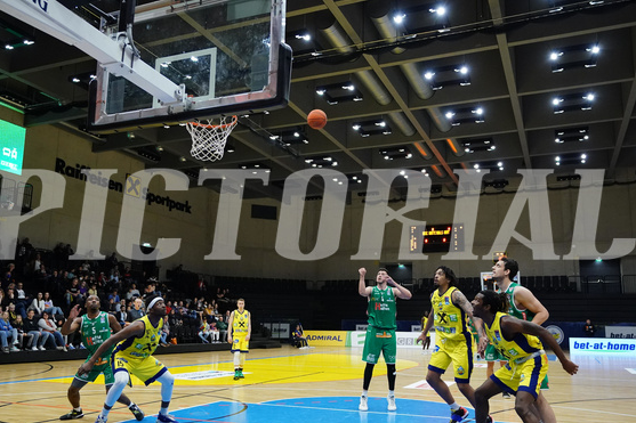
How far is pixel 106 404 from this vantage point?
5986 mm

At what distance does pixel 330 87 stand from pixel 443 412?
1296 centimetres

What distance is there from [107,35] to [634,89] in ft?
55.6

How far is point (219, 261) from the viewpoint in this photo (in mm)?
34441

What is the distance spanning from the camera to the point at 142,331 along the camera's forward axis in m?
6.32

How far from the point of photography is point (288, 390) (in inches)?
405

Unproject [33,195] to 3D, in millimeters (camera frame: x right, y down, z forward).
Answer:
(-11930, -668, 22689)

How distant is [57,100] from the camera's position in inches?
809

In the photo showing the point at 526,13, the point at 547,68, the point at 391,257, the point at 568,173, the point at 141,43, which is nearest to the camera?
the point at 141,43

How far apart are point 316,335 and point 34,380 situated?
1986cm

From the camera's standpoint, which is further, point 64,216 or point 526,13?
point 64,216

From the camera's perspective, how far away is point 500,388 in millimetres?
5180

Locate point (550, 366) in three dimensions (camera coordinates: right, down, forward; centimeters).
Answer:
(743, 496, 1731)

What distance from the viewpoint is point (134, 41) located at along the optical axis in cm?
701

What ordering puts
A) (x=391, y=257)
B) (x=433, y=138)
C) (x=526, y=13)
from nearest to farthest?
(x=526, y=13) → (x=433, y=138) → (x=391, y=257)

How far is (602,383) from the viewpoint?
482 inches

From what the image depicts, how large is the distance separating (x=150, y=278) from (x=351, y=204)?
16228 millimetres

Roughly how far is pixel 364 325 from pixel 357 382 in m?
20.2

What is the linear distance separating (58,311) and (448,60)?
1470 cm

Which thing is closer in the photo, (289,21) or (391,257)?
(289,21)

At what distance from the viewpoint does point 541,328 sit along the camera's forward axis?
4664 millimetres

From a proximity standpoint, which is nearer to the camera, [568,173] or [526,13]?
[526,13]

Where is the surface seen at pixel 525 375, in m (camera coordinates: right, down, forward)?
(1.89, 1.50, 4.94)
